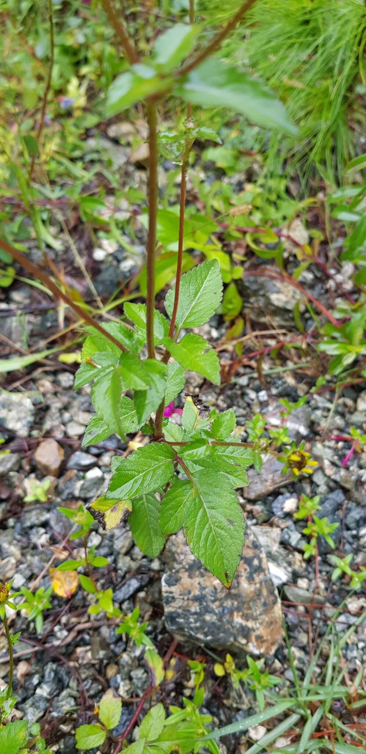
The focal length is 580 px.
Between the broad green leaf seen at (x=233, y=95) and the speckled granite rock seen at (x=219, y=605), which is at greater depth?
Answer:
the speckled granite rock
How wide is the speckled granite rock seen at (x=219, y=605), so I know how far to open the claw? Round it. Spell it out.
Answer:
eleven centimetres
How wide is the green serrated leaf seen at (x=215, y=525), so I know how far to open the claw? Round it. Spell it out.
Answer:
four centimetres
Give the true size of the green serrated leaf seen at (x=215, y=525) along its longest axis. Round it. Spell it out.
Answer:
eight centimetres
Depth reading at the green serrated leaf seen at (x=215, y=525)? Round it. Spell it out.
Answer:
thirty-nine centimetres
